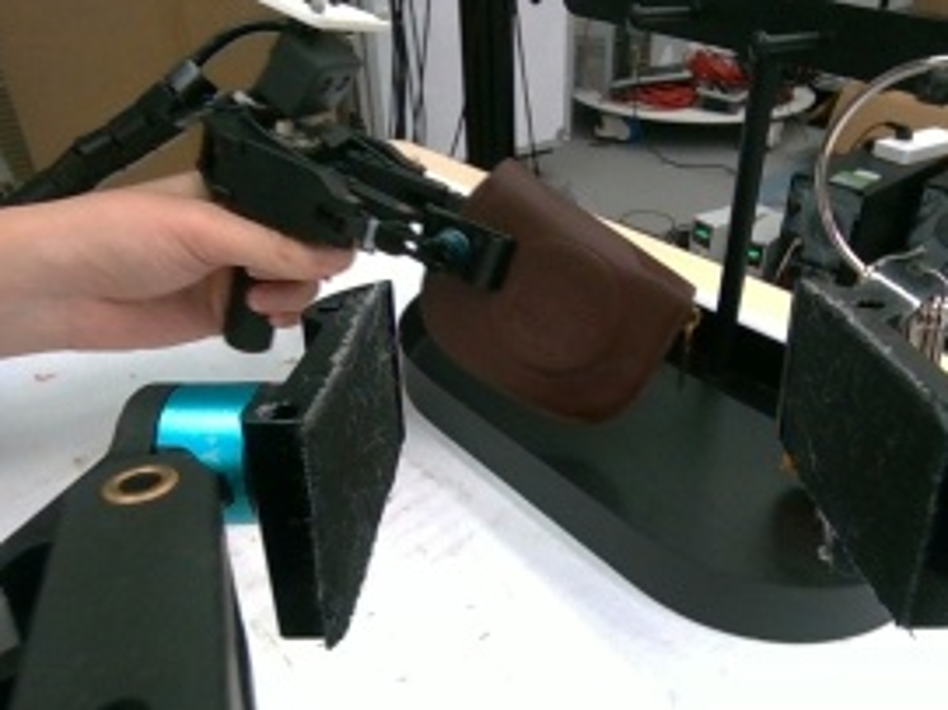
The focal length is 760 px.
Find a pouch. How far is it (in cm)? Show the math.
Pixel: (561, 313)
Edge pixels: (493, 383), (603, 225)
Size in the image = √((603 - 493)² + (383 - 225)²) = 193 px
Real size ≈ 8.7 cm
Depth = focal length × real size / size in the image = 760 × 8.7 / 193 = 34.3 cm
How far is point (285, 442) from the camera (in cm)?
7.4
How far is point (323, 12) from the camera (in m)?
0.320
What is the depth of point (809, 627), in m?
0.268
